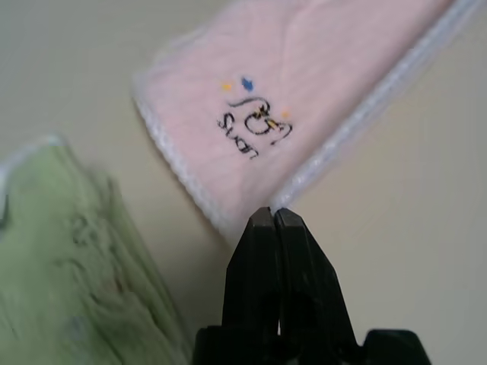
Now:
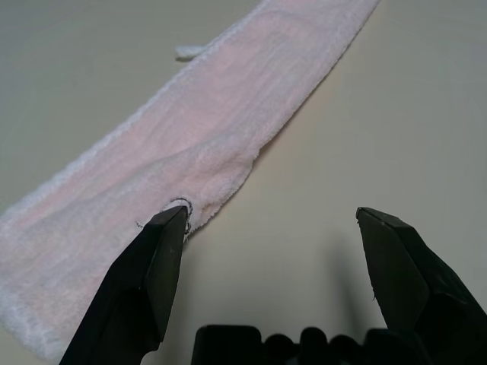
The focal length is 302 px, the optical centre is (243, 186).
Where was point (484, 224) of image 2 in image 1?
out of view
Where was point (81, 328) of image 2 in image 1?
on the gripper
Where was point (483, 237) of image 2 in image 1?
out of view
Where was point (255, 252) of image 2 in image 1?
[433, 217]
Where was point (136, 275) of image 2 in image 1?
on the gripper
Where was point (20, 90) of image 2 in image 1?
out of view
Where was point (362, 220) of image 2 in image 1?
on the gripper
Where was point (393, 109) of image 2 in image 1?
out of view
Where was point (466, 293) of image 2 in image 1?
on the gripper
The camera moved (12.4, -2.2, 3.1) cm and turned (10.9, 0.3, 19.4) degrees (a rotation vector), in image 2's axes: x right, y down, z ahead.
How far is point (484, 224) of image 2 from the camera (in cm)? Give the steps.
In image 1: out of view, so can't triangulate
Depth ≈ 15.4 cm
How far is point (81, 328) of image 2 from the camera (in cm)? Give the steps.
In image 1: it moves with the camera, so can't triangulate
Depth ≈ 6.4 cm
